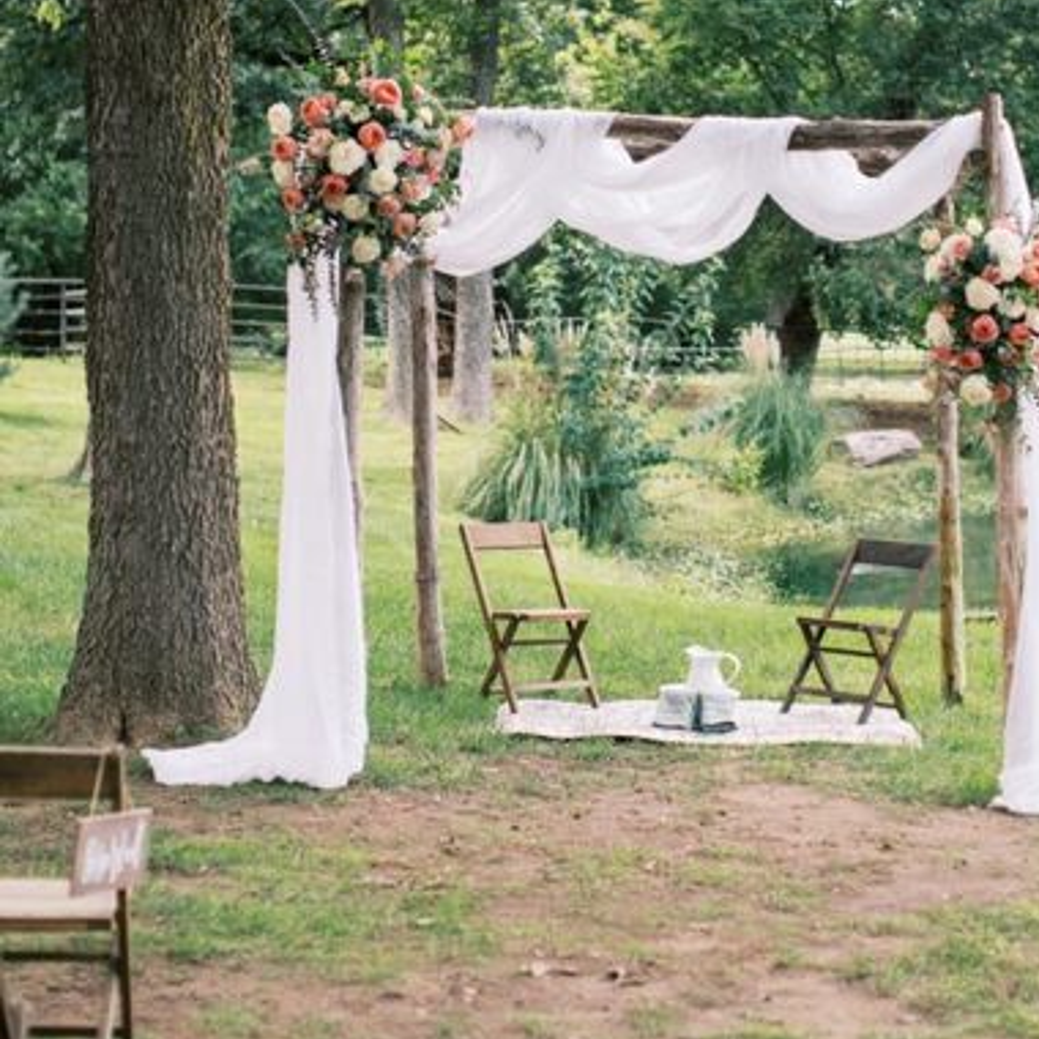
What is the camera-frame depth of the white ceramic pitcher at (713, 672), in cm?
1153.1
